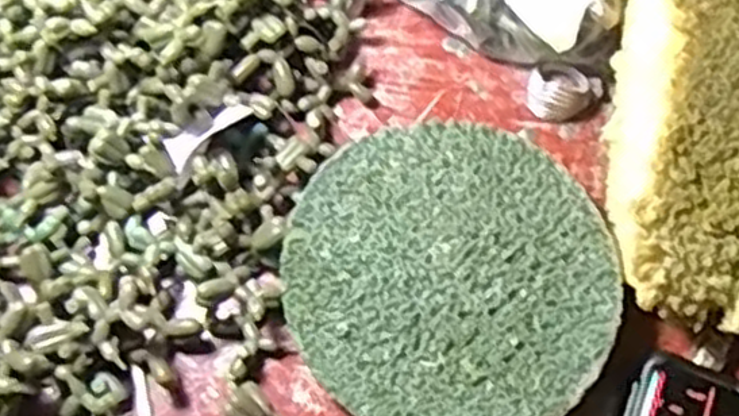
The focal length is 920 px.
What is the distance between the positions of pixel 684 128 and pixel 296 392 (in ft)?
0.51

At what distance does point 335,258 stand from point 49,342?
0.10 meters

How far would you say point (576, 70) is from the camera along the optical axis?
13.99 inches

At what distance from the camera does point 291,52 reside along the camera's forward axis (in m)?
0.34

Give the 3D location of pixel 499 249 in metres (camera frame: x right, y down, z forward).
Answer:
(0.043, 0.013, 0.318)

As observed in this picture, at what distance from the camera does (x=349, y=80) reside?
0.35 m

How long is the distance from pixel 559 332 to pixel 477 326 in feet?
0.09

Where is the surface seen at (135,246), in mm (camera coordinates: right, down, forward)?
(-81, 13, 316)

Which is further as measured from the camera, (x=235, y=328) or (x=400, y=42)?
(x=400, y=42)

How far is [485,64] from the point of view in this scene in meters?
0.37

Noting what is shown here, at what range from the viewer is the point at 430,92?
0.36 m

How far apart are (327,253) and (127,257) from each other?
71 millimetres

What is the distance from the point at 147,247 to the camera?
0.31 meters

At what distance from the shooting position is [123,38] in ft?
1.08

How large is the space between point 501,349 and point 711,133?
94mm

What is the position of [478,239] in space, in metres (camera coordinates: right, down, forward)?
(0.036, 0.010, 0.319)

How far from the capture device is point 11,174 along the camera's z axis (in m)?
0.33

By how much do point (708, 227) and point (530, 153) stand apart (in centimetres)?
6.2

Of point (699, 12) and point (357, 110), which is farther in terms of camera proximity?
point (357, 110)

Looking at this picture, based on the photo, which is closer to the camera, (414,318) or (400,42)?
(414,318)

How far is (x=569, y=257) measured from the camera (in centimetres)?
31.9
